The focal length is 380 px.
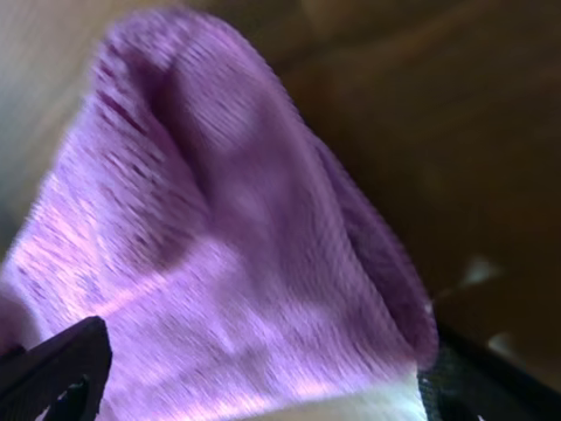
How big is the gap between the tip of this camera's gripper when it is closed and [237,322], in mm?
23

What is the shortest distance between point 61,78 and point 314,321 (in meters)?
0.158

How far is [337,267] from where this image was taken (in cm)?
9.1

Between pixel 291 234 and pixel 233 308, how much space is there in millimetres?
36

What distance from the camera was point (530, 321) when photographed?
0.084 metres

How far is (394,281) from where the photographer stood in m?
0.090

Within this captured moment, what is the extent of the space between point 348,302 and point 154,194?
0.065m

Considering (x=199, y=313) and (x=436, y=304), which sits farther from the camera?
(x=199, y=313)

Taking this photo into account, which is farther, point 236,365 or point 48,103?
point 48,103

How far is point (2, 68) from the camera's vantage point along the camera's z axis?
20.0cm

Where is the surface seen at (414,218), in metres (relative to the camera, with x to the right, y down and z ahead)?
(0.032, 0.002, 0.093)

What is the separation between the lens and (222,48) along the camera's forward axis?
0.095 m

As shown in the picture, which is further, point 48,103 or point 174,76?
point 48,103

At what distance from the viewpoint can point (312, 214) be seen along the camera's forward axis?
9.2 centimetres

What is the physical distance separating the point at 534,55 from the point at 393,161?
34 millimetres

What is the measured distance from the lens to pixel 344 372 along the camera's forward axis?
0.094 meters

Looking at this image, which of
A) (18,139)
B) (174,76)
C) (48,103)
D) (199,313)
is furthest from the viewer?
(18,139)

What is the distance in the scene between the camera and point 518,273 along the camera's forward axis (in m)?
0.083

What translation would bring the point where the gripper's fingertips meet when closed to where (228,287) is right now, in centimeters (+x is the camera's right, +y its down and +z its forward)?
(-1.1, -1.1, 2.1)

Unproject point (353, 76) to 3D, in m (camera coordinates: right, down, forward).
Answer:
(0.018, -0.033, 0.094)

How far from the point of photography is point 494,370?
69mm

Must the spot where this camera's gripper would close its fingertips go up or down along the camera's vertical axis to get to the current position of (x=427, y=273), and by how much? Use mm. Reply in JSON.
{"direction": "up", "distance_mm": 19}

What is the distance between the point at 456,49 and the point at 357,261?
0.050 metres

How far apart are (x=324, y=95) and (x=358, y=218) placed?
34 mm

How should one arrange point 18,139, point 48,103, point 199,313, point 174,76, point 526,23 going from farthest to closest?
point 18,139
point 48,103
point 199,313
point 174,76
point 526,23

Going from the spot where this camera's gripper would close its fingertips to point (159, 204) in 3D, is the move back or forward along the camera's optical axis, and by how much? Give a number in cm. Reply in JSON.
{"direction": "forward", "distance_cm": 2.0}

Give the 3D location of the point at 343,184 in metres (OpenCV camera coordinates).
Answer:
(0.015, -0.006, 0.092)
